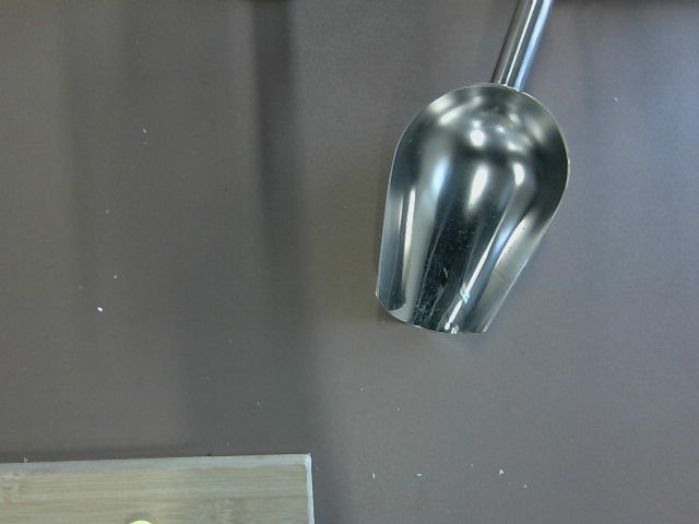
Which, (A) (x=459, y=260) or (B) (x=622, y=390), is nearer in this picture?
(A) (x=459, y=260)

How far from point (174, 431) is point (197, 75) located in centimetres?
23.2

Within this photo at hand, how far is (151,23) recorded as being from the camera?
1.077ft

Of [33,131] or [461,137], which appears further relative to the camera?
[33,131]

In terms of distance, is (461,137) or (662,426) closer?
(461,137)

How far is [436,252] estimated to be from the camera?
11.90 inches

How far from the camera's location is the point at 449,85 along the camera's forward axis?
324 millimetres

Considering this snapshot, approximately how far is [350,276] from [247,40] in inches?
6.56

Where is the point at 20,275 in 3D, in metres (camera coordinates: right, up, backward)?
(-0.217, -0.010, -0.331)

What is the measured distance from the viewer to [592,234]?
0.321 meters

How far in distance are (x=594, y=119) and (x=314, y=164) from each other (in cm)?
18.1

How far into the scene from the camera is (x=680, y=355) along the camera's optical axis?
320mm

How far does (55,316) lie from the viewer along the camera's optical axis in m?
0.330

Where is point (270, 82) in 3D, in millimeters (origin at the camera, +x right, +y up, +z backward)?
(-52, 115, -326)

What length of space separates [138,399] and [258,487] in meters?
0.097

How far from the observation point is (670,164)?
0.320 metres

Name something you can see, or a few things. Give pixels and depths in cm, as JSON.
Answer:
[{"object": "metal scoop", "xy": [470, 209], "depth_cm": 29.8}]

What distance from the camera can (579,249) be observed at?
32.2cm
